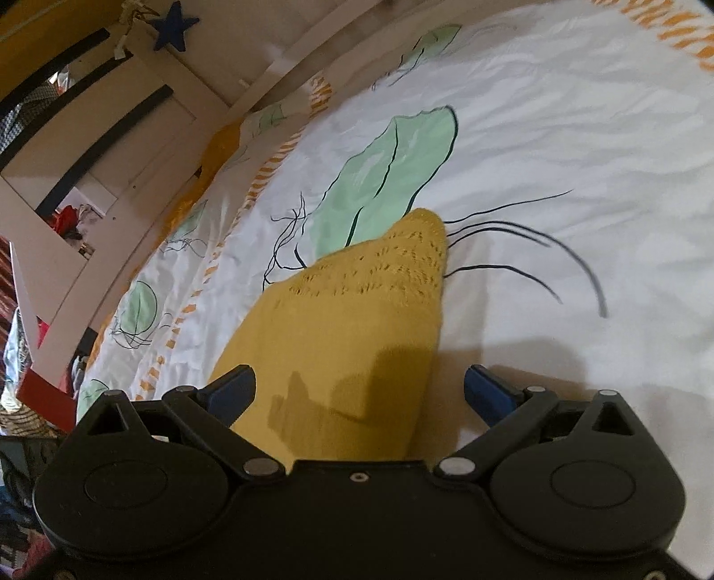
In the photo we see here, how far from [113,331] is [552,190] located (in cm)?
80.6

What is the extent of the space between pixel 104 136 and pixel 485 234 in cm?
121.5

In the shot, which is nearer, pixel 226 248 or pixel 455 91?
pixel 455 91

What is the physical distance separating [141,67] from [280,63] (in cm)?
58.2

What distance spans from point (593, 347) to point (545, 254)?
0.182ft

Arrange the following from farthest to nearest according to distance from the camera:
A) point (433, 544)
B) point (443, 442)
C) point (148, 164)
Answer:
point (148, 164) > point (443, 442) > point (433, 544)

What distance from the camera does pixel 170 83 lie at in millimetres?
944

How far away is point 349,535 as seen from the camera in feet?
0.134

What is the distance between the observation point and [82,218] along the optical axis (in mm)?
760

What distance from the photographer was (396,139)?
1.233ft

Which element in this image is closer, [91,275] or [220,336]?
[220,336]

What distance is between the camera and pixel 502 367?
12.9 centimetres

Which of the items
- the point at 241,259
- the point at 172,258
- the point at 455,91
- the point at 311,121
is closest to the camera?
the point at 455,91

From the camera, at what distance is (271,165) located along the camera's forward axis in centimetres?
74.0

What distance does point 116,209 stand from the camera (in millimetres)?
828

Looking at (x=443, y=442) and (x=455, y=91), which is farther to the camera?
(x=455, y=91)

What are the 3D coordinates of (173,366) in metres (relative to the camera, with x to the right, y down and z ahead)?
(-0.267, 0.105, 0.413)

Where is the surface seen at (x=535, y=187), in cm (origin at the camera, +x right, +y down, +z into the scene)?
(10.2, -6.1, 16.9)

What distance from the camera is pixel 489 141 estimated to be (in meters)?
0.227

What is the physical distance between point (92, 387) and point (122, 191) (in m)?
0.664

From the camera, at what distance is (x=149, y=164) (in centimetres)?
91.2

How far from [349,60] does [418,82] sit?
0.511 metres

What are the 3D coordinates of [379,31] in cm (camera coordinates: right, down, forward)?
(5.2, -74.0, 72.9)
